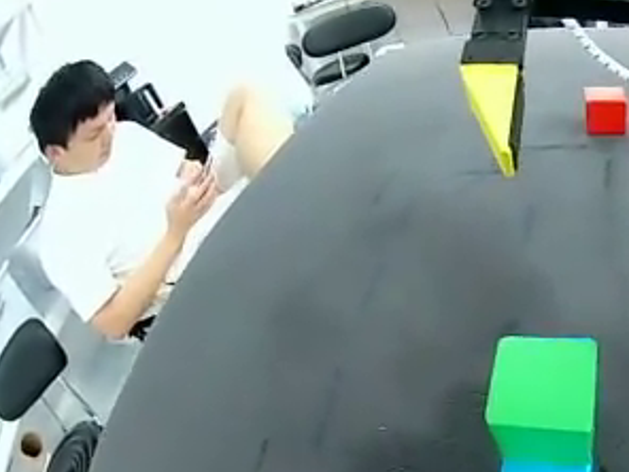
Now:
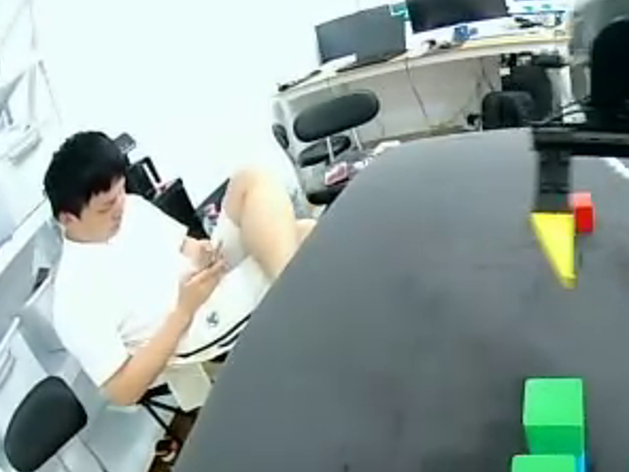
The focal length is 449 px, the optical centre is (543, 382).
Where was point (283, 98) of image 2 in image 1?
[299, 19]
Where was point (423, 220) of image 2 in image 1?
[414, 121]
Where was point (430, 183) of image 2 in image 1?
[429, 83]
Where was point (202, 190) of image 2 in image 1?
[210, 114]
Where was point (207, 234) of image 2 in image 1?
[206, 156]
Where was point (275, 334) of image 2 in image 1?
[222, 263]
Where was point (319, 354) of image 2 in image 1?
[264, 286]
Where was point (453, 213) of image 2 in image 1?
[451, 113]
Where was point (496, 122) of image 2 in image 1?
hidden
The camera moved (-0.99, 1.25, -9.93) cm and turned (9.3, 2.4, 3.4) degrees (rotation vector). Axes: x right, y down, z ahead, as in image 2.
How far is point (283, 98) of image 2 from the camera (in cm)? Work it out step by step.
Match in image 1: (299, 19)
Lens distortion: too large to triangulate
Depth by eye ≈ 195.6 cm
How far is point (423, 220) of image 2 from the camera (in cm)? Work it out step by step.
Match in image 1: (414, 121)
Lens distortion: too large to triangulate
Depth by eye ≈ 48.4 cm
